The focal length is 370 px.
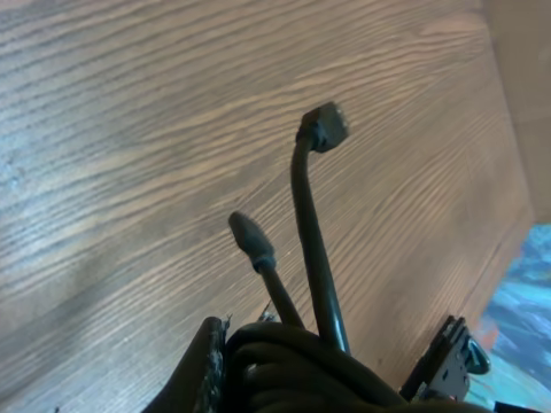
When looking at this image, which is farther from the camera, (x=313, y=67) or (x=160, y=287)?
(x=313, y=67)

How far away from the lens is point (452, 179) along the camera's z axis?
0.566 metres

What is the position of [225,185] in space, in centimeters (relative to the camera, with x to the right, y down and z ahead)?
(-4.1, -1.7, 30.1)

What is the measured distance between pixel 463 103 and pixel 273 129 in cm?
40.9

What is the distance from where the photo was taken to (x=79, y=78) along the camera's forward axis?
23.1 cm

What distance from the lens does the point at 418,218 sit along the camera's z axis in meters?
0.495

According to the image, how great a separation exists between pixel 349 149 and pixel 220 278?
0.207 metres

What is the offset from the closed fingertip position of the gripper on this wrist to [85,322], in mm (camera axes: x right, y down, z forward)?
(-110, 39, 129)

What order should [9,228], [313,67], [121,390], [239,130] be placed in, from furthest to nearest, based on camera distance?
[313,67], [239,130], [121,390], [9,228]

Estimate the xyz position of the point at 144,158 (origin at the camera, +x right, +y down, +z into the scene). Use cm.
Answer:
(-9.3, -3.4, 25.7)

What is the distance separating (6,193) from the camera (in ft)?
0.657

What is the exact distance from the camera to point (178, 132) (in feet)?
0.906

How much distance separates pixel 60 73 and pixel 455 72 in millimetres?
570

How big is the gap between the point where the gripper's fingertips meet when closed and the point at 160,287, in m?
0.180

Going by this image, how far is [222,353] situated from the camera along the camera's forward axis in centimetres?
8.3

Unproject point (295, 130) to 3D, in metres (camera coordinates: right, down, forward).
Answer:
(0.018, -0.073, 0.358)

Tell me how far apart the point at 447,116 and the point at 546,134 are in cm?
29.6

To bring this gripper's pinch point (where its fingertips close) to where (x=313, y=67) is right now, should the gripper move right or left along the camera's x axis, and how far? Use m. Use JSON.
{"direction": "right", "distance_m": 0.047}

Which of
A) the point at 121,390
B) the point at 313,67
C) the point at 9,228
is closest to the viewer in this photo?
the point at 9,228

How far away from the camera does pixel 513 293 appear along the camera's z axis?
92.0 centimetres

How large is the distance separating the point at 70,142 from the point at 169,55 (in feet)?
0.334

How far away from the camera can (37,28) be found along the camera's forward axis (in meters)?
0.216

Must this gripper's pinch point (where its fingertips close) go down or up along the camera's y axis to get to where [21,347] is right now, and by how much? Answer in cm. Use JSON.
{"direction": "down", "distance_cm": 4.6}

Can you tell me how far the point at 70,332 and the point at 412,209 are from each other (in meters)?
0.408

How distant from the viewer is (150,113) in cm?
26.2

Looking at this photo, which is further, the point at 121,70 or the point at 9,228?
the point at 121,70
